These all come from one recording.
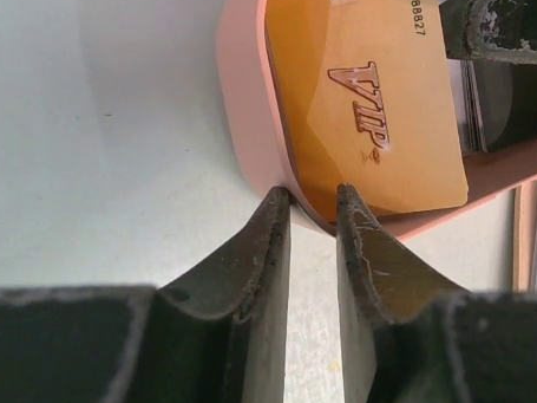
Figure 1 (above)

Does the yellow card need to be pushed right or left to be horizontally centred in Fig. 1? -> left
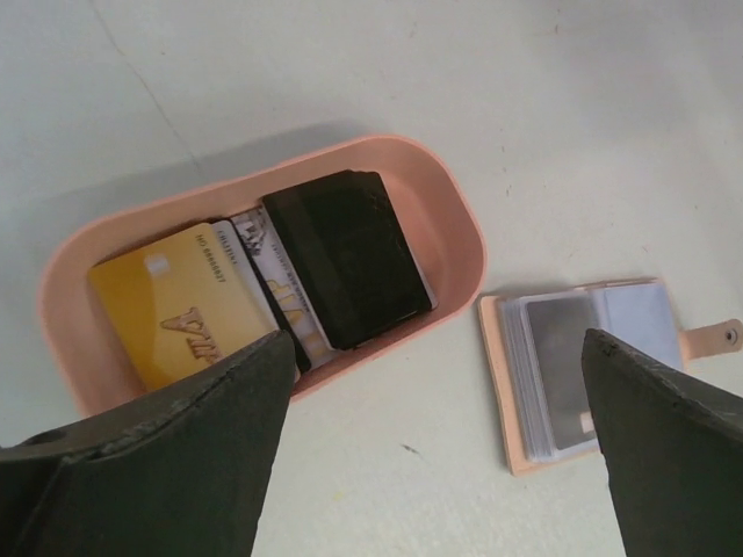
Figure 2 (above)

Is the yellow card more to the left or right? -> left
